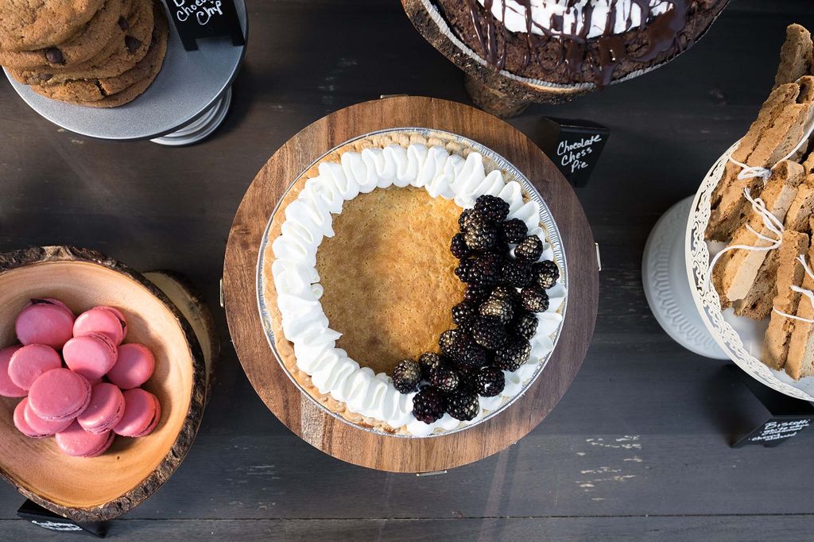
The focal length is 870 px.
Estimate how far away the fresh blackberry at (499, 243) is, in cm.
70.2
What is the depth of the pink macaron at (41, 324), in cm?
72.2
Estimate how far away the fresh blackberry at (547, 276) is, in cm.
69.0
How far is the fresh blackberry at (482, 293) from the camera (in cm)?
70.2
